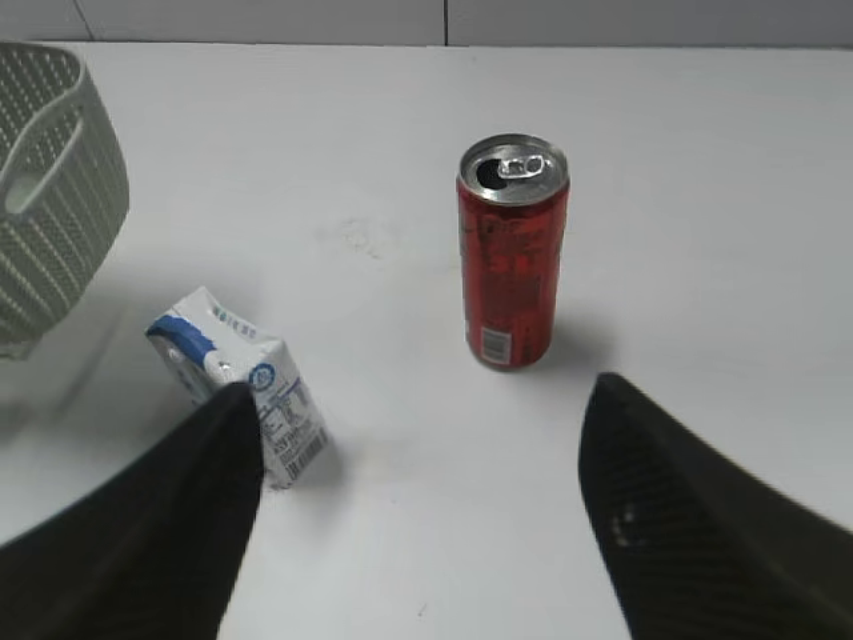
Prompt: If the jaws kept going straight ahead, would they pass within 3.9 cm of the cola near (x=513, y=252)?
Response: No.

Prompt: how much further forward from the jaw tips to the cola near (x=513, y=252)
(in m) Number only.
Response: 0.207

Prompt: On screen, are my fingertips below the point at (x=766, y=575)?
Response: No.

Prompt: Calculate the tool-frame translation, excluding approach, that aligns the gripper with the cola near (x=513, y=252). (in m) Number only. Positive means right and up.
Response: (0.049, -0.043)

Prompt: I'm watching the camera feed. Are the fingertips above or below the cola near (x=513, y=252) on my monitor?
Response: Below.

